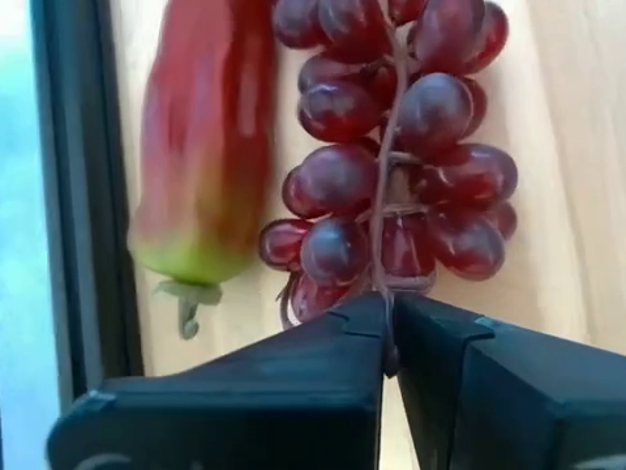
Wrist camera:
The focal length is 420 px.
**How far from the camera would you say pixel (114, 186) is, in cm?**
18.0

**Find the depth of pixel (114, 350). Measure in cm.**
16.5

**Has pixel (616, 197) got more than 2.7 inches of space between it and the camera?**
Yes.

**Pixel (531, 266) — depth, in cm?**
12.9

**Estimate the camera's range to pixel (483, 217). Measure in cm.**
11.0

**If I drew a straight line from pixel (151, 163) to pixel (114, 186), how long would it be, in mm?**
41

